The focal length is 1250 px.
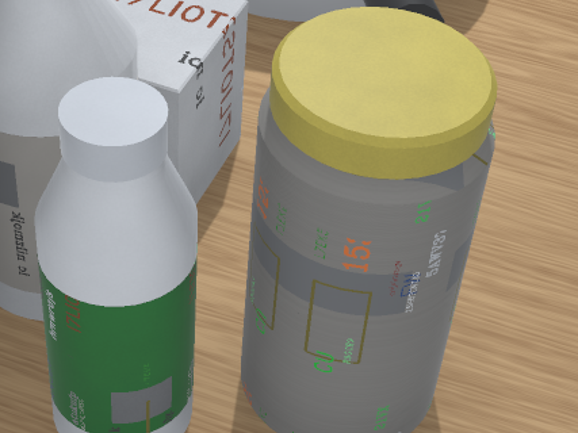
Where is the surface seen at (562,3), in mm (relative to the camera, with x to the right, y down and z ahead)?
(139, -108, 636)

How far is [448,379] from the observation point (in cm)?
45.5

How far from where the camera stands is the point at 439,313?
0.387 meters

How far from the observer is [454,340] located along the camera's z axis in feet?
1.538

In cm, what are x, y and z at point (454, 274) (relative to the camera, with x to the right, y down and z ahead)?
(5.0, 1.7, 37.9)

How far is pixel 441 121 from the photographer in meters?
0.336

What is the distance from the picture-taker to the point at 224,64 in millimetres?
488

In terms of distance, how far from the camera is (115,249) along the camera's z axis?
13.86 inches

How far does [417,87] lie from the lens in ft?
1.136

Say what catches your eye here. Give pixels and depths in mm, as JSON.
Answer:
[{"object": "jar", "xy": [362, 222], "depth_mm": 346}, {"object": "bottle", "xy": [118, 275], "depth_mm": 355}]

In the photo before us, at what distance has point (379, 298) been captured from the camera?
367 mm
